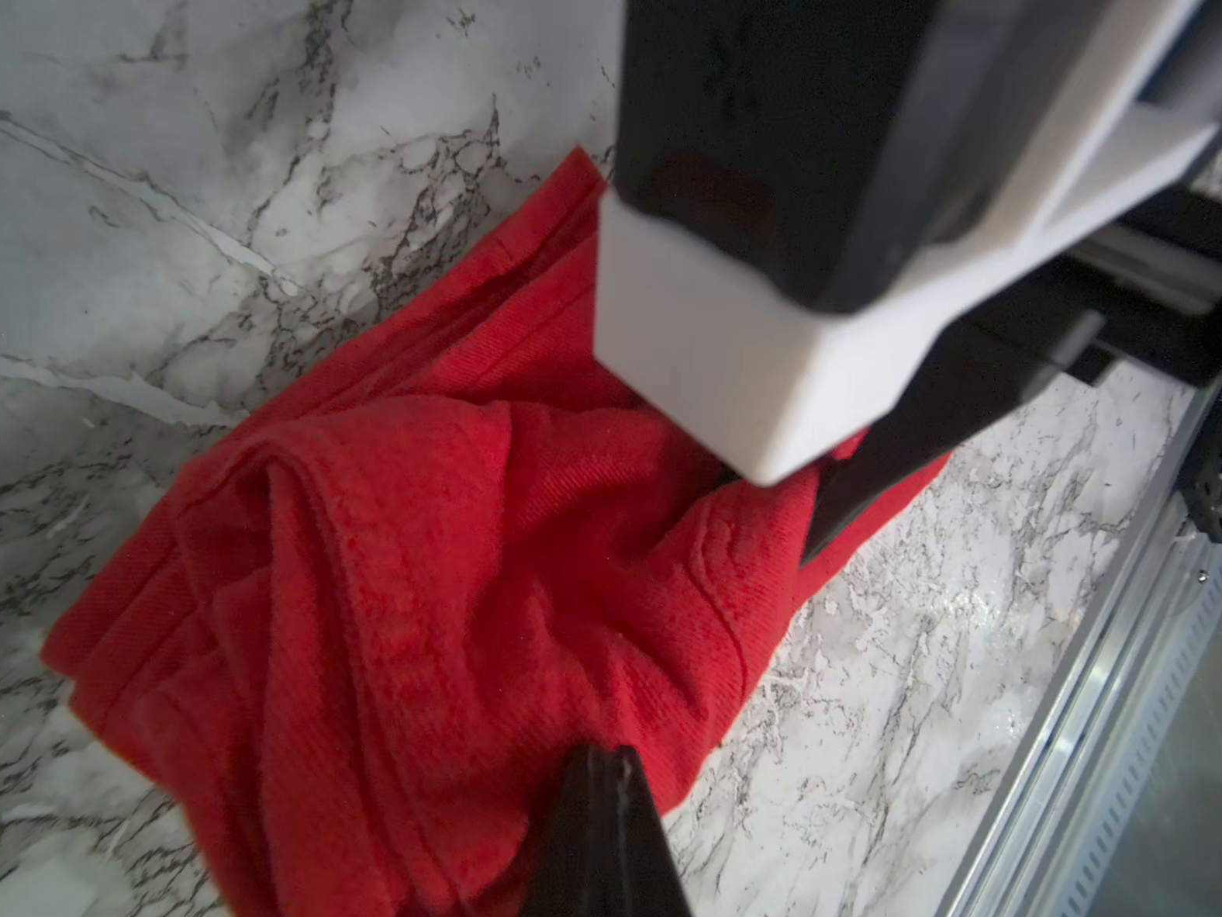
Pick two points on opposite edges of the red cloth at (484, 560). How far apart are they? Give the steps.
Actual size ≈ 14.6 cm
Edge pixels: (324, 361), (678, 802)
Apparent size = √((678 - 324)² + (802 - 361)²) = 566 px
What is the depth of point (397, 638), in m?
0.092
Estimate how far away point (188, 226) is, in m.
0.151
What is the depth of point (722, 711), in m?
0.102
